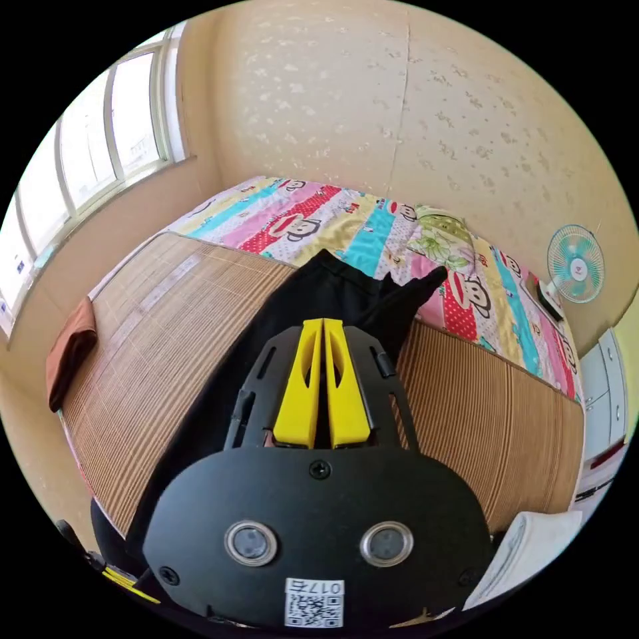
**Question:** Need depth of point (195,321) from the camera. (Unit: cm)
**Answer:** I'd estimate 40.9 centimeters.

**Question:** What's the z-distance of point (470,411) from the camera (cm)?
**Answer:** Looks like 30.9 centimeters.

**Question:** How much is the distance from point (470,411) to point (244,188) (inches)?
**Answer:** 56.4 inches or so.

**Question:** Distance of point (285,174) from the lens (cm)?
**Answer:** About 97.4 centimeters.

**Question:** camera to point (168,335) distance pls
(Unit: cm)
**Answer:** It's roughly 38.6 centimeters from the lens.

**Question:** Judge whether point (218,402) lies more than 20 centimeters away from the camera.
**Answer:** yep

